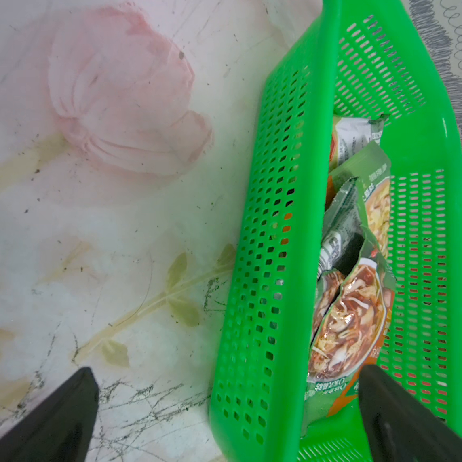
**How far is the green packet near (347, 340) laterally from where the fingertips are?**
0.097 m to the right

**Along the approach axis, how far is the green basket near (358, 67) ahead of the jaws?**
0.234 m

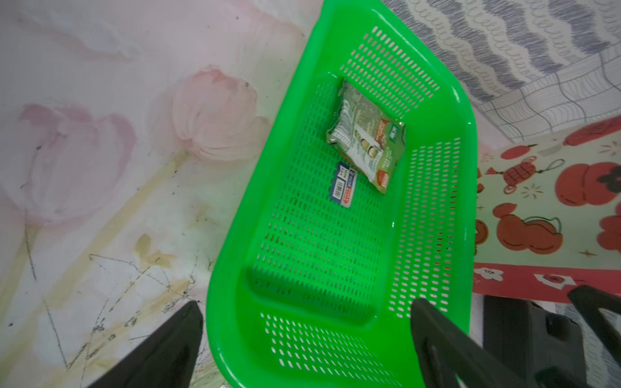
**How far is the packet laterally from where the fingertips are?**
0.092 m to the right

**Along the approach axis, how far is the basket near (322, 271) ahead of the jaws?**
0.135 m

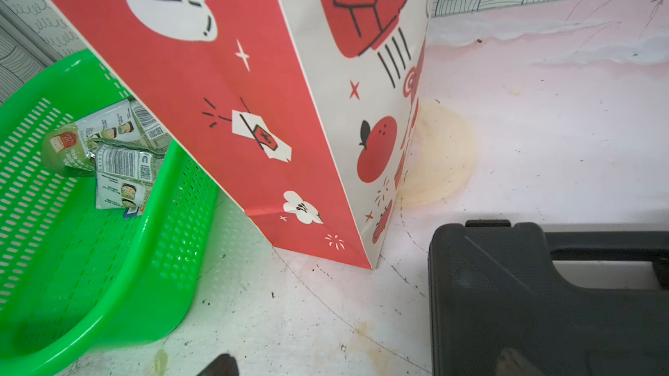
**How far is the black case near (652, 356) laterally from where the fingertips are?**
0.138 m to the right

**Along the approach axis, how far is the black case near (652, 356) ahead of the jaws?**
0.027 m

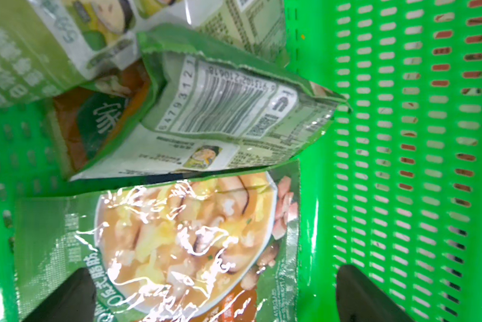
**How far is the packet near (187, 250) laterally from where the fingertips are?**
0.015 m to the left

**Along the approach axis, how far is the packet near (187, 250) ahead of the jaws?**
0.039 m

